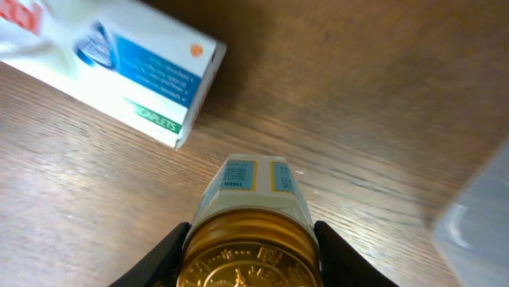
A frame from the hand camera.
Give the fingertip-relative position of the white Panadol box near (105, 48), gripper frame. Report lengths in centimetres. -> 5.9 centimeters to the left, 6.2 centimeters up and 3.7 centimeters forward
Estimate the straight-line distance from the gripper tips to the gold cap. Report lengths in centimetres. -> 2.5 centimeters
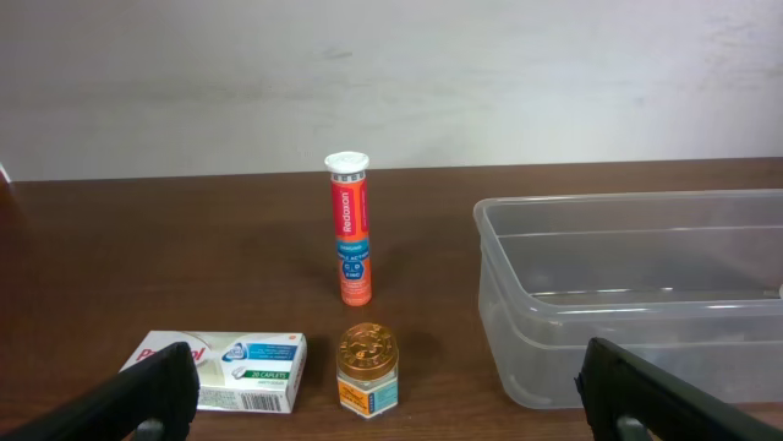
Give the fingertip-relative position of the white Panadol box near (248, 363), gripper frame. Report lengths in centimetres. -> 9.6 centimeters to the left, 13.1 centimeters down and 12.6 centimeters forward
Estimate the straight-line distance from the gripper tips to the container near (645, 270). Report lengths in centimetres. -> 34.4 centimeters
